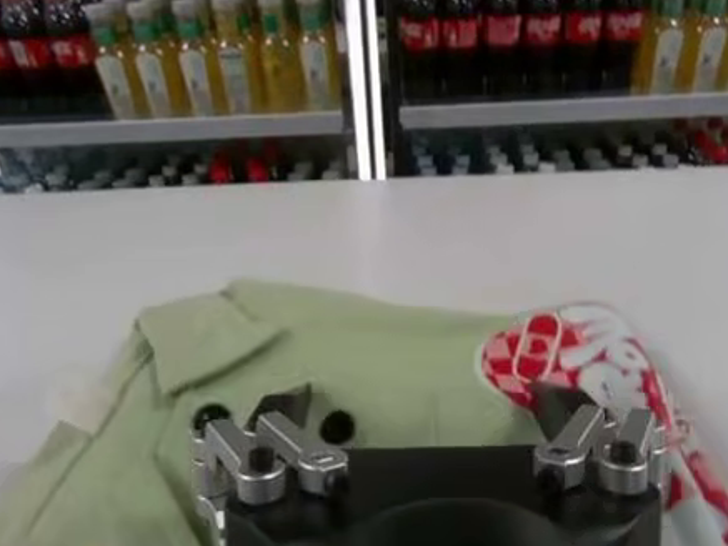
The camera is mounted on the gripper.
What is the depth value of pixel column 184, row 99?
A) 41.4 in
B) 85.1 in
A) 41.4 in
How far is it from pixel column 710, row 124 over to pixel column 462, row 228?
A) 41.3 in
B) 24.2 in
A) 41.3 in
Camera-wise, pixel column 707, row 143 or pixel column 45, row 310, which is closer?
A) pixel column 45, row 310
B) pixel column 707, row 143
A) pixel column 45, row 310
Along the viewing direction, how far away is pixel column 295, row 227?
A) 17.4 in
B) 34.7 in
A) 17.4 in
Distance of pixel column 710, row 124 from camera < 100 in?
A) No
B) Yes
B) Yes
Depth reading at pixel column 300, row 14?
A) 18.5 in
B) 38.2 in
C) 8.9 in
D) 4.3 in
B) 38.2 in
